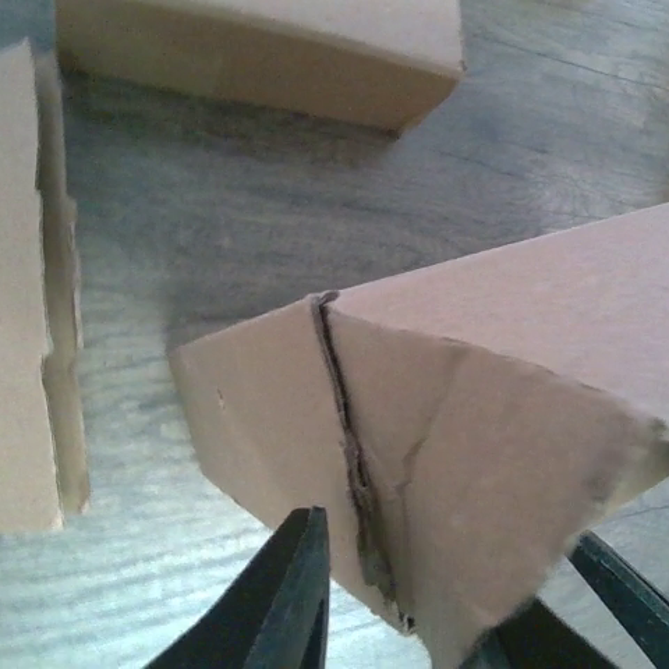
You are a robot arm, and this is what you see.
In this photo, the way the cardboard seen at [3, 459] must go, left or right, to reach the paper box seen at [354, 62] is right.
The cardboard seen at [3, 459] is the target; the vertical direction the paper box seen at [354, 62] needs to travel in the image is down.
